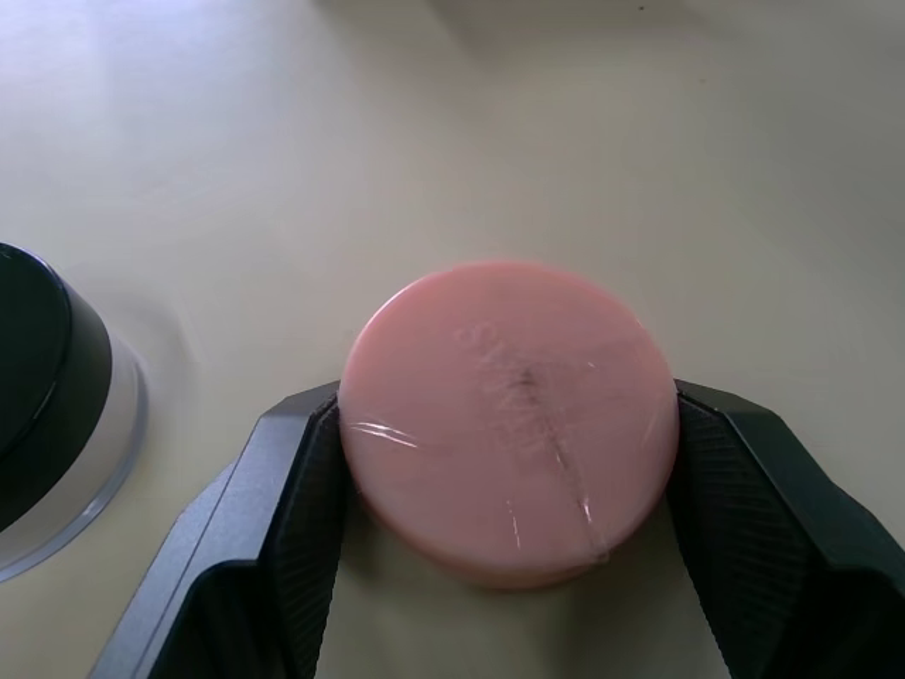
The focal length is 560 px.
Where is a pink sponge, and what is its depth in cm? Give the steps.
Pixel: (511, 413)
Edge pixels: (368, 325), (648, 512)
Size in the image = sqrt((648 - 368)^2 + (512 - 325)^2) = 337 px
Actual size: about 5.2 cm
Distance from the camera = focal length * actual size / size in the image = 560 * 5.2 / 337 = 8.6 cm
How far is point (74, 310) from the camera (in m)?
0.086
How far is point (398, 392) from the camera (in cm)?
8.8
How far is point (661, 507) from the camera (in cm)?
9.0
